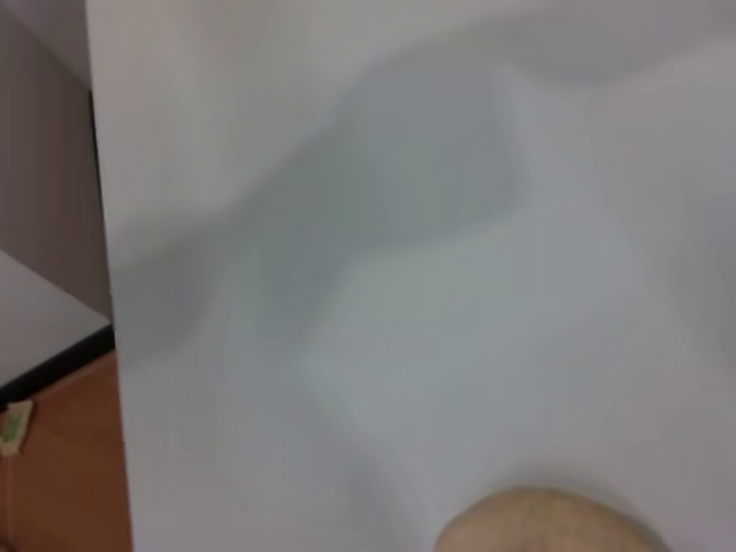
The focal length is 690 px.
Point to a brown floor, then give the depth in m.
(59, 472), 1.326 metres
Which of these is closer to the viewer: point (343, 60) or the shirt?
This photo doesn't show any shirt.
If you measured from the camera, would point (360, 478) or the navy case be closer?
No navy case in view, so I can't say.
